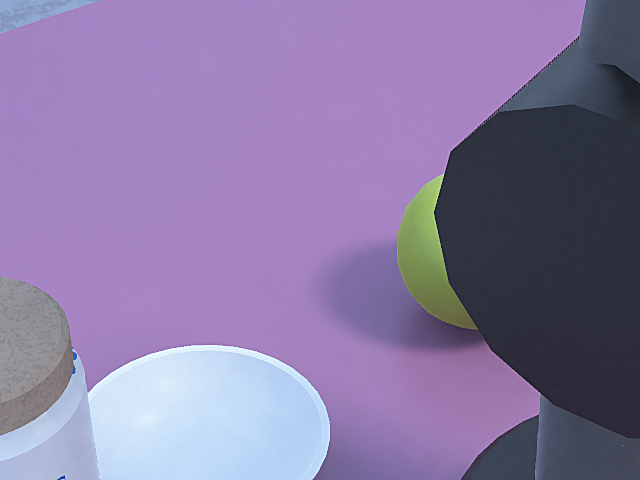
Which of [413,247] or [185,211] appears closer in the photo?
[413,247]

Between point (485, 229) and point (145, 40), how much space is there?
0.437 meters

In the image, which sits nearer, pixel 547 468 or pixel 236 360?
pixel 547 468

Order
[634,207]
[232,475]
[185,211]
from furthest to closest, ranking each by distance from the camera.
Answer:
[185,211] → [232,475] → [634,207]

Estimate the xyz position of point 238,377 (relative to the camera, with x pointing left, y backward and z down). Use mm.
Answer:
(30, -668, 51)

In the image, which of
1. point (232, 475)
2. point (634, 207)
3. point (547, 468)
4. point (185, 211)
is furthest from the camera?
point (185, 211)

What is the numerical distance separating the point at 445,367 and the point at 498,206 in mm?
235

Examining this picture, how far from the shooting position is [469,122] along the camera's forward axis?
818mm

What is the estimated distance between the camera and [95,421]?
2.130 feet

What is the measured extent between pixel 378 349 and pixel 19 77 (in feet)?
0.837

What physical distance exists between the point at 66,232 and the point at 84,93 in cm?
10.4

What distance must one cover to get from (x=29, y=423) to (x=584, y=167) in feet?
0.550

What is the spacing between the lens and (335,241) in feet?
2.475

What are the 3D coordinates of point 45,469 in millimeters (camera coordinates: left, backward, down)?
(76, -501, 63)

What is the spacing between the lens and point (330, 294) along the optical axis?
728 millimetres

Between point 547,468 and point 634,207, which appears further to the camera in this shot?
point 547,468

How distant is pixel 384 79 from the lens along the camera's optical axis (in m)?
0.847

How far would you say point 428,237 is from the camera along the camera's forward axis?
2.224ft

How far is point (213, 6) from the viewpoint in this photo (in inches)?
35.50

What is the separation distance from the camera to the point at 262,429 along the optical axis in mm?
661

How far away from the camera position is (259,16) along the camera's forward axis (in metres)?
0.893

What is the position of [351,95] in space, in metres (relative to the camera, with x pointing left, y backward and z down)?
(-0.015, -0.838, -0.067)

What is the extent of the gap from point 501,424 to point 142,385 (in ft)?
0.435
